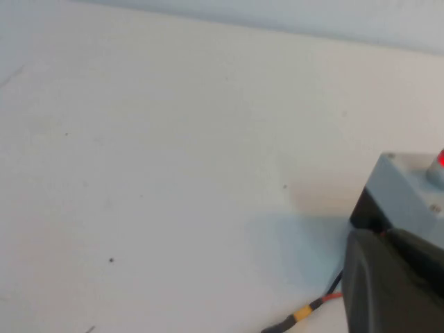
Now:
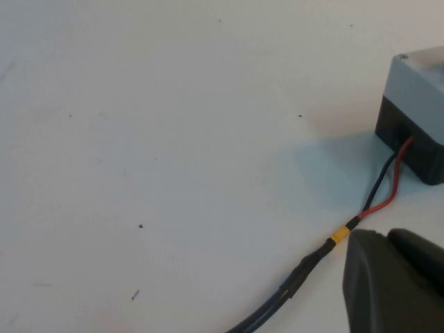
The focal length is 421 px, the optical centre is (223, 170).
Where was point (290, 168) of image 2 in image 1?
[266, 235]
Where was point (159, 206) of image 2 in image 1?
[133, 244]
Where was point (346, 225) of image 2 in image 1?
[310, 305]
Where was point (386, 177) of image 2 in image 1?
hidden
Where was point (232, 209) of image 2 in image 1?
[203, 263]
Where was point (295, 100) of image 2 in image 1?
[283, 171]
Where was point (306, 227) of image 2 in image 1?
[271, 297]
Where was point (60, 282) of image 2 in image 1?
[17, 299]
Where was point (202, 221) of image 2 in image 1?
[173, 269]
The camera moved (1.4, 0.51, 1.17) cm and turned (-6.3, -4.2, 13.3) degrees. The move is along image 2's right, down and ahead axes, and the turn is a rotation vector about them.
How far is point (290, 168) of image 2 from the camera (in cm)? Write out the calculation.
Match in image 1: (266, 235)
Lens distortion: small
Corrected for the turn = (266, 235) rotated by (6.3, 4.2, -13.3) degrees = (305, 174)
Parallax in x = 305 − 290 = 15 px
Pixels from centre = 305 − 223 = 82 px
Depth = (focal length × move right − pixels from centre × move ahead) / parallax = (421 × 1.4 − 82 × 1.17) / 15 = (589.4 − 95.94) / 15 = 493.46 / 15 = 32.9 cm
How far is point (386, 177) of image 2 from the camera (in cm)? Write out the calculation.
Match in image 1: hidden, so can't triangulate
Estimated depth ≈ 29.9 cm
